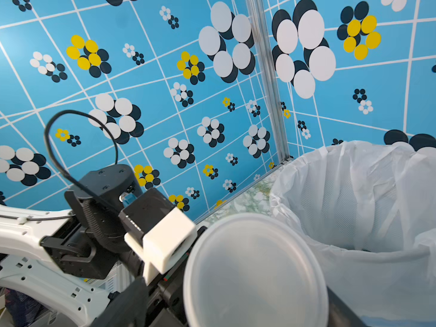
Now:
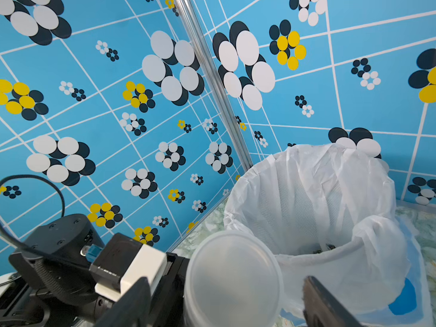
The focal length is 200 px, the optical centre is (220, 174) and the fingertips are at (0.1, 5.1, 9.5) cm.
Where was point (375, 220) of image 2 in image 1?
out of view
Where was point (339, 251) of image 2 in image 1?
[400, 255]
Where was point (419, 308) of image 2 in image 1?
out of view
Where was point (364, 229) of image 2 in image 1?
[433, 239]
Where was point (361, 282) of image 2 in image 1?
[415, 291]
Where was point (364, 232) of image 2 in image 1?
[432, 242]
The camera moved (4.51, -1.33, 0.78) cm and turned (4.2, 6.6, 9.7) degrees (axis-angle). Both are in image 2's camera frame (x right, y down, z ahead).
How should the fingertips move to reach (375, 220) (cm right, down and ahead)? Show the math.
Match in image 1: out of view, so can't triangulate
Depth by eye ≈ 21.8 cm
Right of the camera ≈ 16.8 cm
Down from the camera ≈ 4.8 cm
Offset = (right, down, depth) - fingertips = (16.8, 4.8, 21.8) - (0.1, 5.1, 9.5) = (16.7, -0.3, 12.3) cm
If I closed now, would that point be between the fingertips? no
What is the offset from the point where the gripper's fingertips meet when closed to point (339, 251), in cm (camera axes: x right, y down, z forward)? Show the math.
Match in image 1: (400, 255)
Lens distortion: small
Corrected for the turn = (400, 255) rotated by (-4.2, -6.6, -9.7) degrees = (377, 236)
Shift in x = 377 - 339 = 38 px
Pixels from centre = 377 - 220 = 157 px
Depth = (focal length * move right - pixels from centre * move ahead) / shift = (200 * 4.51 - 157 * 0.78) / 38 = (902 - 122.46) / 38 = 779.54 / 38 = 20.5 cm
Right of the camera ≈ 12.1 cm
Down from the camera ≈ 7.4 cm
Offset = (right, down, depth) - fingertips = (12.1, 7.4, 20.5) - (0.1, 5.1, 9.5) = (12.0, 2.3, 11.0) cm
If I closed now, would that point be between the fingertips? no
